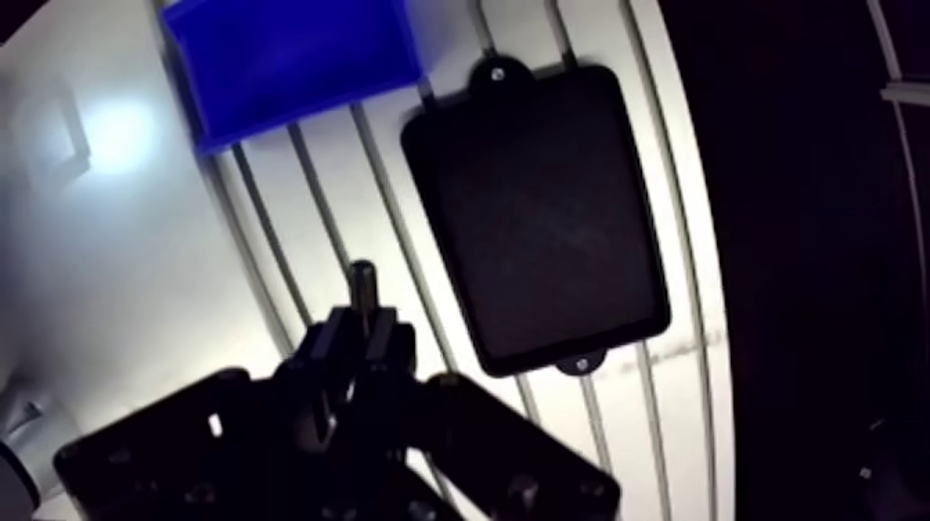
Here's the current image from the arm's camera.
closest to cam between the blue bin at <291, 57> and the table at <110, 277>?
blue bin

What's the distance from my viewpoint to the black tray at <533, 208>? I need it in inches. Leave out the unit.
14.3

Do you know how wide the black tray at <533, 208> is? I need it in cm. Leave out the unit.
15.0

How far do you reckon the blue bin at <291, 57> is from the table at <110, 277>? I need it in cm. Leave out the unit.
26.0

